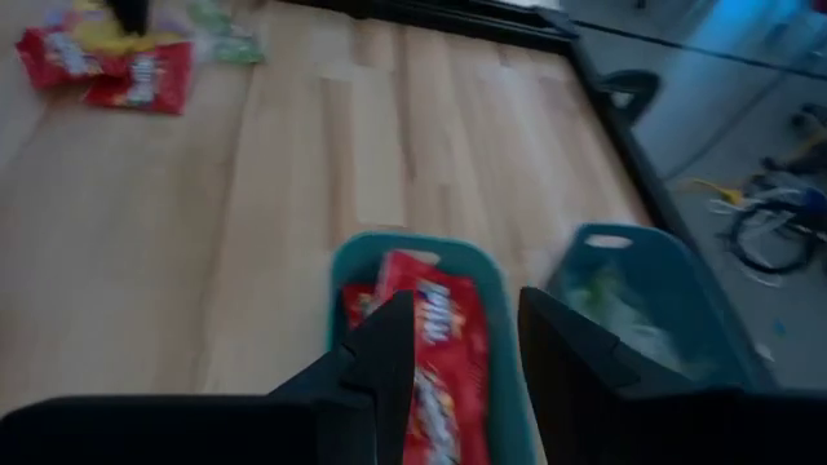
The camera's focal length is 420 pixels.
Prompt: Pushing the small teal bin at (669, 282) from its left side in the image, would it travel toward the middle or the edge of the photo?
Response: the edge

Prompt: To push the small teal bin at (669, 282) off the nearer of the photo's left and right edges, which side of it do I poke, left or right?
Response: left

